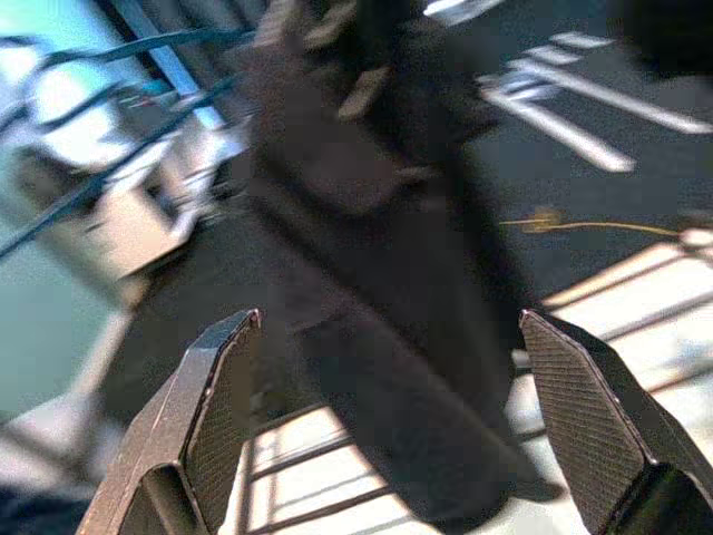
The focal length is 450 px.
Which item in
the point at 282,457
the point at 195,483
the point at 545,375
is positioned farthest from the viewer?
the point at 282,457

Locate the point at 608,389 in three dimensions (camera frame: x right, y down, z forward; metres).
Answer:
(0.043, 0.022, 0.077)

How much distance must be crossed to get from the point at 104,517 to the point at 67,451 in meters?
1.084

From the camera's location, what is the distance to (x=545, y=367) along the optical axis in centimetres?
10.1

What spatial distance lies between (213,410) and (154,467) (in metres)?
0.013

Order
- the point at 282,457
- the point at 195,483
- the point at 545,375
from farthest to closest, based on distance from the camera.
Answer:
the point at 282,457 > the point at 545,375 > the point at 195,483

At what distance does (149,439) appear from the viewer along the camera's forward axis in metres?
0.072

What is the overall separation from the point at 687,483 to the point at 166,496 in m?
0.075

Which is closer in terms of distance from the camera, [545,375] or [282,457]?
[545,375]

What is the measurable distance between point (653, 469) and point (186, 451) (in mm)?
69

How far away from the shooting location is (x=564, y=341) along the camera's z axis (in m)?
0.091

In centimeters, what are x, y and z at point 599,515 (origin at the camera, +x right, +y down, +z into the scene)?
(4.1, 4.2, 7.6)

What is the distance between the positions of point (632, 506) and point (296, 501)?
927 mm

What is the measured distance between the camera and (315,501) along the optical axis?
86.6 cm

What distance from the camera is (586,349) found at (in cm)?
8.5

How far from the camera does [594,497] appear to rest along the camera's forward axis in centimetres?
7.8

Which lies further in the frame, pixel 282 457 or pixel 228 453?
pixel 282 457

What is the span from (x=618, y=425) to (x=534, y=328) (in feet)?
0.113

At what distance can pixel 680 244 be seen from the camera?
937mm

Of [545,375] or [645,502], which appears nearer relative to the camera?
[645,502]

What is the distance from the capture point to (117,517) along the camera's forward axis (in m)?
0.063

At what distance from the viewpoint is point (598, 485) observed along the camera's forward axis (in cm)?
7.7

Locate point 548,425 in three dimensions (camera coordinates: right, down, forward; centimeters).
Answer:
(4.1, 3.5, 9.8)
